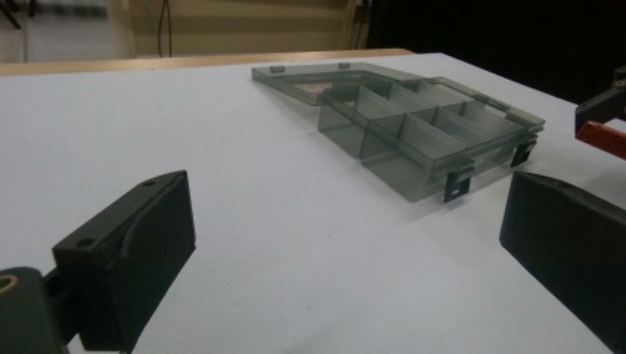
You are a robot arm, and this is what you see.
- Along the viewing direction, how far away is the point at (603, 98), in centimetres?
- I'd say 25.0 cm.
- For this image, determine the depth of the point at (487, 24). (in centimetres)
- Roughly 113.8 cm.
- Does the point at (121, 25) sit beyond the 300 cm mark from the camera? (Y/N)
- N
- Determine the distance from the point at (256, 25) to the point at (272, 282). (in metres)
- 1.672 m
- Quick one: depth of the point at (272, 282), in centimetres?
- It's roughly 17.1 cm from the lens.
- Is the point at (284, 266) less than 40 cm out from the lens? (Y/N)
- Y
